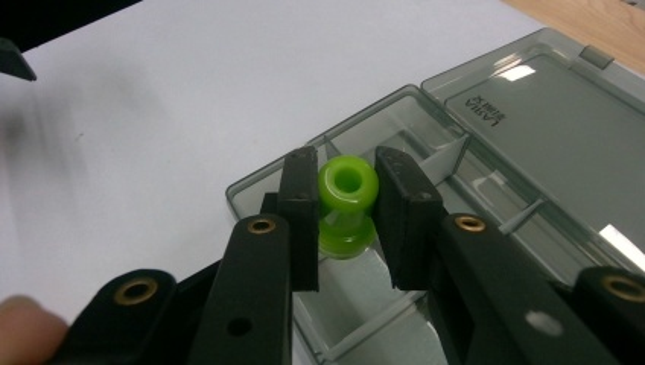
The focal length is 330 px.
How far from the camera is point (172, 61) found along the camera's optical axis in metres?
0.305

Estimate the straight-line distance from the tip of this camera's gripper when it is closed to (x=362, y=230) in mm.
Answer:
14

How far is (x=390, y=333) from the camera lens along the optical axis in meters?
0.173

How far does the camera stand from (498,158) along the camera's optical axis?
0.171 meters

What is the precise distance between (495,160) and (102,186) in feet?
0.864

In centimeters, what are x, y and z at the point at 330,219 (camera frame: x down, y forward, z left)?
(1.1, 10.0, -0.3)

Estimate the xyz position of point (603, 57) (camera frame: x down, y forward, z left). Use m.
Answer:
(-0.090, 0.235, -0.201)

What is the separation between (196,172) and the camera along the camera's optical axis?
0.788ft

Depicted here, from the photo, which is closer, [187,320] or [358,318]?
[187,320]

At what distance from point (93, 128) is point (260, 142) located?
0.486ft

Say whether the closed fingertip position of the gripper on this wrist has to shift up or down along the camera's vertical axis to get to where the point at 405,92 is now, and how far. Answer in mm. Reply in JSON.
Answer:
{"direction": "up", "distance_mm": 62}

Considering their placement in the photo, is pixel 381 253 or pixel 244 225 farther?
pixel 381 253

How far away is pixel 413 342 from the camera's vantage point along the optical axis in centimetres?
17.0

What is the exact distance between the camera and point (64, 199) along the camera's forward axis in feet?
0.792

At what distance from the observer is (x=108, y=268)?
0.211 metres

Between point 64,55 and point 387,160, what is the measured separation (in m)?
0.382

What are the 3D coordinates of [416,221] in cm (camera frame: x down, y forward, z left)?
(0.9, 7.6, -2.2)

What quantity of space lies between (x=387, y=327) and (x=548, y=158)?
15.0 cm

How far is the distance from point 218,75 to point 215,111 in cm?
4.3

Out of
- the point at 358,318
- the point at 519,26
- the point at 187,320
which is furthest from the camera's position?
the point at 519,26

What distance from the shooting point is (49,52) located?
335mm

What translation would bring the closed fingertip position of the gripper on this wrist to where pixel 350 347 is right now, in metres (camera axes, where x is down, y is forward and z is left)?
(0.080, 0.059, -0.006)

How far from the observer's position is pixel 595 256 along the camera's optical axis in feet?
0.490

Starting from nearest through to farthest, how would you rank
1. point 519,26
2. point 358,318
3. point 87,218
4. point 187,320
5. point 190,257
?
point 187,320, point 358,318, point 190,257, point 87,218, point 519,26

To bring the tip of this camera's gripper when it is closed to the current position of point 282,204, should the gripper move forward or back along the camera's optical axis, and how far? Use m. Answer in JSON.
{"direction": "back", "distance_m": 0.034}

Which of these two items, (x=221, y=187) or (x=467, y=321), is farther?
(x=221, y=187)

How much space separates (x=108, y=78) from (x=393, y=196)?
0.324 meters
